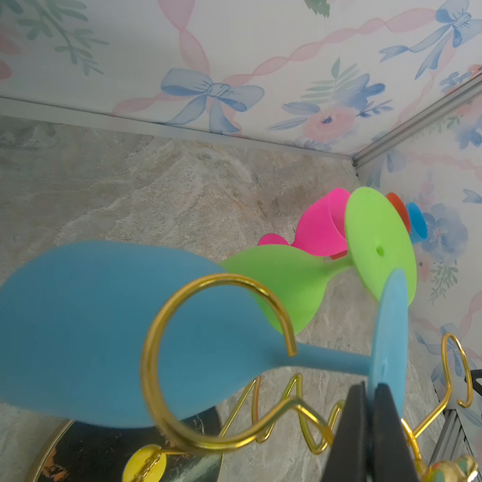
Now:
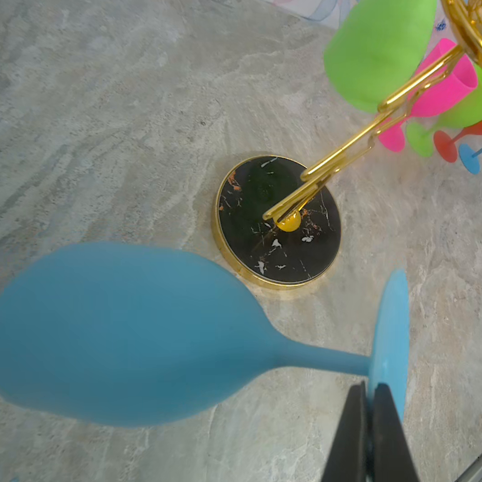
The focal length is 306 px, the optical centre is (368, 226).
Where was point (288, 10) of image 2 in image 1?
[136, 118]
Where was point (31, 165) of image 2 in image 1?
out of view
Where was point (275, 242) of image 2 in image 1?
out of view
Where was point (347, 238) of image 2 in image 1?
[230, 430]
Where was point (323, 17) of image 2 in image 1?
[187, 121]
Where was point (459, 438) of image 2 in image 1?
out of view
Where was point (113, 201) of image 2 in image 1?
out of view
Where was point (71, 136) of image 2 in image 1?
out of view
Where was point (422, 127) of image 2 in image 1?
hidden
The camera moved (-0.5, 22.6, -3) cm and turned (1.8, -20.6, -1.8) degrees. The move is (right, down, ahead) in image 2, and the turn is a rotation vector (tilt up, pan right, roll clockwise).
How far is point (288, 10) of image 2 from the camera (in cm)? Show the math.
Match in image 1: (136, 118)
Lens distortion: small, but non-square pixels can throw off triangulation
Depth ≈ 54.2 cm
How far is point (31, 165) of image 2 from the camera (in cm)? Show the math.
Match in image 1: out of view, so can't triangulate
Depth ≈ 25.9 cm
